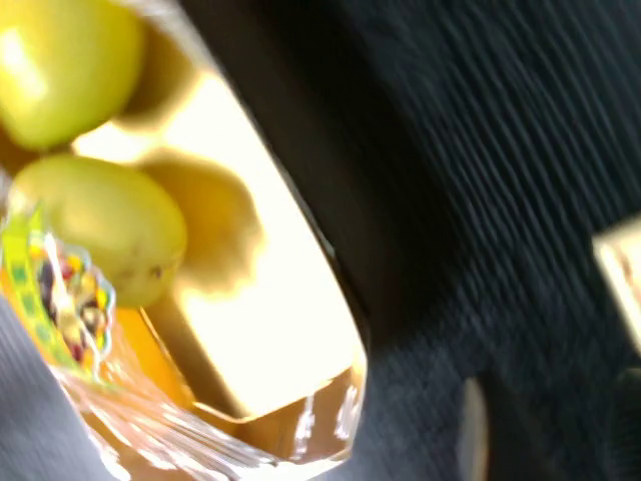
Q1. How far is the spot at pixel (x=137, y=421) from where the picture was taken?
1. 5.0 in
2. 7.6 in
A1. 2. 7.6 in

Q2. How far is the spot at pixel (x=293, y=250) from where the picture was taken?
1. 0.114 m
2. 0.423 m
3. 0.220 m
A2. 3. 0.220 m

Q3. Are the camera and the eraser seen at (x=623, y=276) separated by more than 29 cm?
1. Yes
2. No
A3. 2. No

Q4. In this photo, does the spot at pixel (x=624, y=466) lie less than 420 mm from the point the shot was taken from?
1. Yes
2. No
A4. 1. Yes

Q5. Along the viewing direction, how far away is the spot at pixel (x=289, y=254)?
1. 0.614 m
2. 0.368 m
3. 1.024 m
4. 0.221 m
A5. 4. 0.221 m

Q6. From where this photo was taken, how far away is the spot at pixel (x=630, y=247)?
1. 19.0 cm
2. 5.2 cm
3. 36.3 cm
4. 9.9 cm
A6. 1. 19.0 cm

